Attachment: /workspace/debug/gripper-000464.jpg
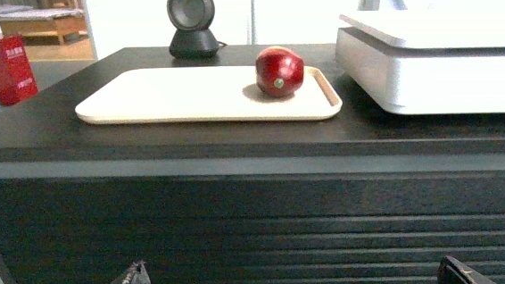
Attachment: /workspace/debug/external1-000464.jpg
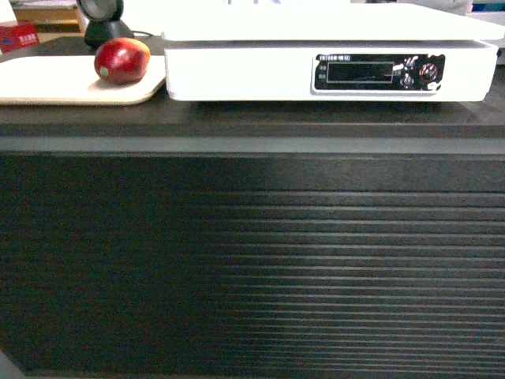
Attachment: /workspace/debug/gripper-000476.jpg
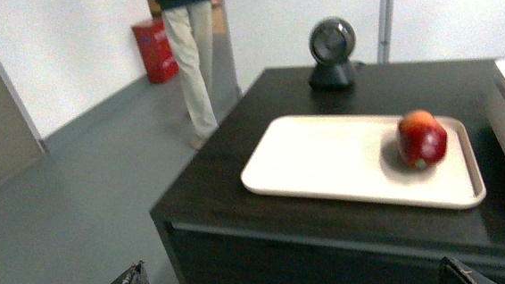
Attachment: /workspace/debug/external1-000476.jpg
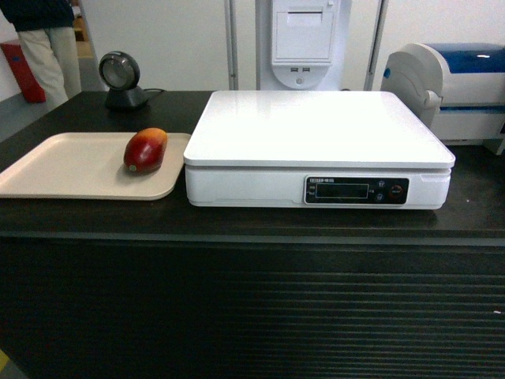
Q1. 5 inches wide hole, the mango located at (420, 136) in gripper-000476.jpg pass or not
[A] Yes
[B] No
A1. [A] Yes

